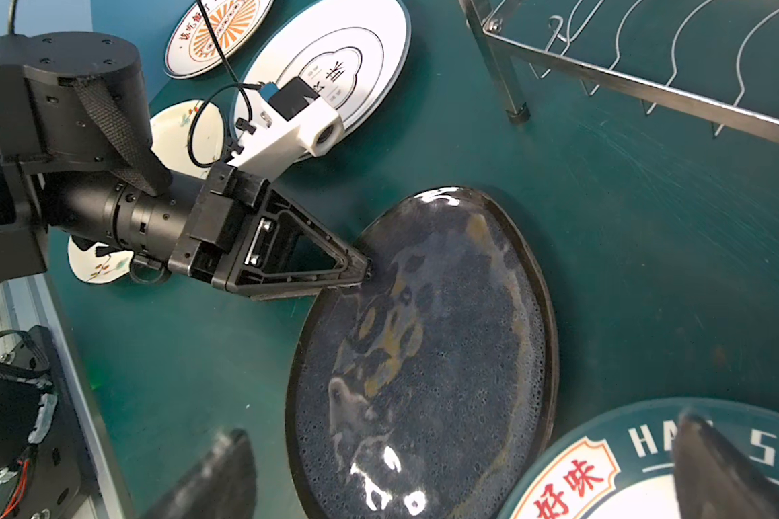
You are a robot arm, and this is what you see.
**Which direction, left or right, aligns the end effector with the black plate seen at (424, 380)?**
Left, I think.

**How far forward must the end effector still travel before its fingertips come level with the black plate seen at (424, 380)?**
13.5 centimeters or so.

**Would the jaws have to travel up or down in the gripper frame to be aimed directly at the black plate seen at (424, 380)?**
Move down.

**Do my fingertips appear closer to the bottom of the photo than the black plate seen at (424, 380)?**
Yes.

